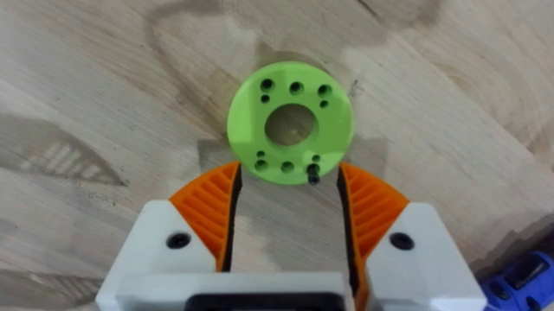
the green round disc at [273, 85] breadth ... 0.084m
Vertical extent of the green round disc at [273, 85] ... 0.019m
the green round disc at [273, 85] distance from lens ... 0.206m
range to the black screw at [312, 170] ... 0.228m
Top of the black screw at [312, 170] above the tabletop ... 0.029m
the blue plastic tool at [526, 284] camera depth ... 0.267m
